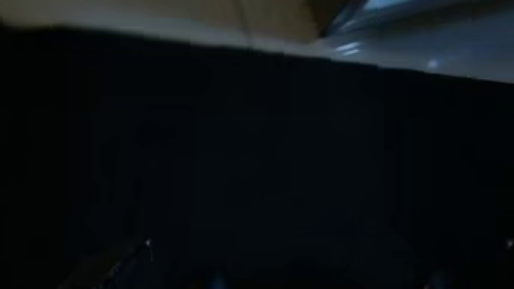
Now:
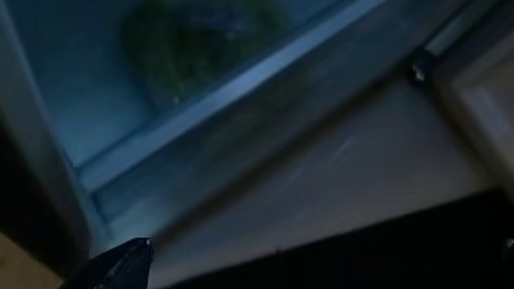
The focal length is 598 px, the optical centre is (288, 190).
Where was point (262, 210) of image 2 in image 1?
[481, 44]
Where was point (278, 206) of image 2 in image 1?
[495, 46]
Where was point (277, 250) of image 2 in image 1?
[483, 84]
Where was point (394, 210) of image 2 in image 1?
out of view
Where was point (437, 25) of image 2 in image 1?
out of view
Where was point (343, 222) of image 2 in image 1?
out of view
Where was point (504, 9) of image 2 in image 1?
out of view
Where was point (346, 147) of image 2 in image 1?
out of view
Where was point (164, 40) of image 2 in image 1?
out of view
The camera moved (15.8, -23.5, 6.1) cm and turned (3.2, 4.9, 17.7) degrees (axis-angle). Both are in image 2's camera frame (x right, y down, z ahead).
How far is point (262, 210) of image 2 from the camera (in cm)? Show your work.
Match in image 1: (481, 44)
Lens distortion: small
With the camera's turn undone = (481, 44) rotated by (-3.2, -4.9, -17.7) degrees = (378, 39)
Disparity in y = 39 - 210 = -171 px
Pixels from centre = 39 - 190 = -151 px
Depth = (focal length × move down - pixels from centre × move ahead) / disparity = (598 × (-23.5) - (-151) × 6.1) / (-171) = (-14053 - (-921.1)) / (-171) = -13131.9 / (-171) = 76.8 cm
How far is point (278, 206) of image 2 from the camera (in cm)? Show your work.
Match in image 1: (495, 46)
Lens distortion: small
With the camera's turn undone = (495, 46) rotated by (-3.2, -4.9, -17.7) degrees = (391, 37)
Disparity in y = 37 - 206 = -169 px
Pixels from centre = 37 - 190 = -153 px
Depth = (focal length × move down - pixels from centre × move ahead) / disparity = (598 × (-23.5) - (-153) × 6.1) / (-169) = (-14053 - (-933.3)) / (-169) = -13119.7 / (-169) = 77.6 cm
